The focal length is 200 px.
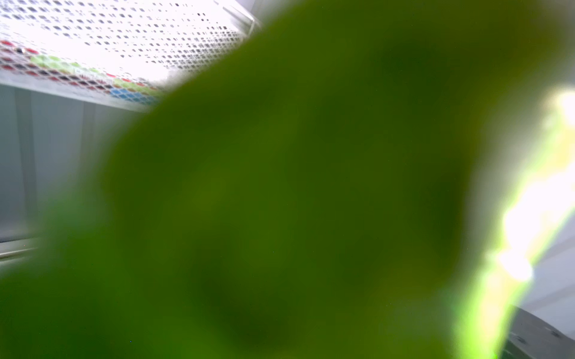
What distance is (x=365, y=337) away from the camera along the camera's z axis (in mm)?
63

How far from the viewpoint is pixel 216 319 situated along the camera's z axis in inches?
2.40

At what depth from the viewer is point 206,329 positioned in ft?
0.196

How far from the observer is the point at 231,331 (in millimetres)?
74

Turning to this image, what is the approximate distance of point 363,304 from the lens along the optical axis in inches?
2.67

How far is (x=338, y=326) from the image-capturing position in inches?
2.43

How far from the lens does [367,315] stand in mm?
68

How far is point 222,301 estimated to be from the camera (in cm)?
6.4
